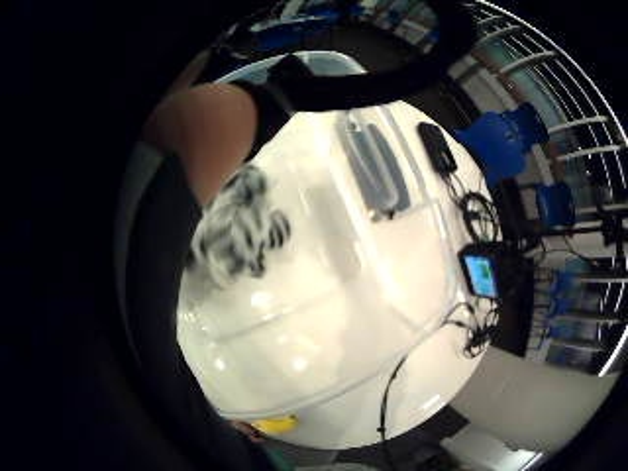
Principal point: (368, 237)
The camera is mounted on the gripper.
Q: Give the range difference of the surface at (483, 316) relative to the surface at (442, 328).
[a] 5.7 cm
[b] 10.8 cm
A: [a] 5.7 cm
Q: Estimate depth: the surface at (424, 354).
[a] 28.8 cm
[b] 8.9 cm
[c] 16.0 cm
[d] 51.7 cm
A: [a] 28.8 cm
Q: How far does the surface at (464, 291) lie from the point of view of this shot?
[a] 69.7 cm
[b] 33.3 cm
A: [b] 33.3 cm
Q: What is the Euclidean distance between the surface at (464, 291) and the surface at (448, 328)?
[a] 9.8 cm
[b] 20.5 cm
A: [a] 9.8 cm
